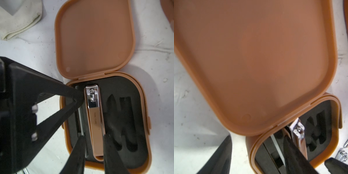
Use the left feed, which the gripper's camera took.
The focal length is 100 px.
Which of the bronze-and-silver metal nail clipper at pixel 96,119 or the open brown rounded-square plastic case at pixel 145,105 is nearest the gripper's fingertips? Tell me briefly. The bronze-and-silver metal nail clipper sits closer.
